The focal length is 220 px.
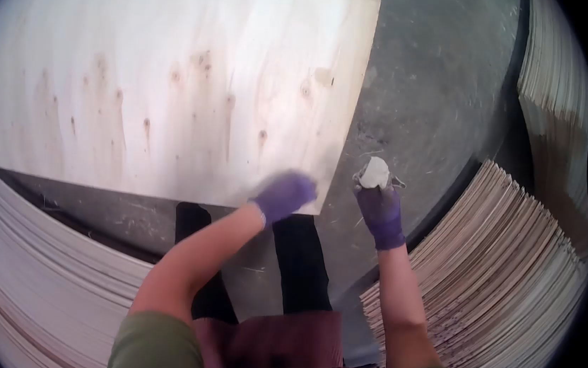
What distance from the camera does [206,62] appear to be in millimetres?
325

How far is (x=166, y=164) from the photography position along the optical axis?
0.42m

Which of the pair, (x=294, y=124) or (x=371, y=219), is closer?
(x=371, y=219)

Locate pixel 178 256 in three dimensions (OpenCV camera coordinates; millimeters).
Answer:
(-151, 97, 247)

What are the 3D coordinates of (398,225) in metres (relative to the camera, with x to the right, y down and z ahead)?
(0.193, 0.077, 0.362)

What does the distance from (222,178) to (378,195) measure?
1.065 ft

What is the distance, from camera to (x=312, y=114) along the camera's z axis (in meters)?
0.42

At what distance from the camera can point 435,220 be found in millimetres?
1226

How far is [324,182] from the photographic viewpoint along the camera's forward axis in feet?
1.68

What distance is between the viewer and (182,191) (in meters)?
0.47

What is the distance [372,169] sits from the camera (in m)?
0.33

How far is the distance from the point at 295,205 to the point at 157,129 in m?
0.33

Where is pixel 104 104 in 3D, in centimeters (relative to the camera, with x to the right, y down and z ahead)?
(-40.7, -17.0, 31.4)

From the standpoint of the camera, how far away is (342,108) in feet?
1.38

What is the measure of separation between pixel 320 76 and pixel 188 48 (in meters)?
0.25

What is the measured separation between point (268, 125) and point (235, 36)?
0.19 metres

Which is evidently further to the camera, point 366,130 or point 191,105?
point 366,130

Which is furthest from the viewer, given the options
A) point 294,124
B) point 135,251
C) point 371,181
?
point 135,251

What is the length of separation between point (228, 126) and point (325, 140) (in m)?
0.20

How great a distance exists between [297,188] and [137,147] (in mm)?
363

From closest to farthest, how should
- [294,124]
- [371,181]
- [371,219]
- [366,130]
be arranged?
1. [371,181]
2. [371,219]
3. [294,124]
4. [366,130]

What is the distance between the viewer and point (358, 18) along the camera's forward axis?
317mm
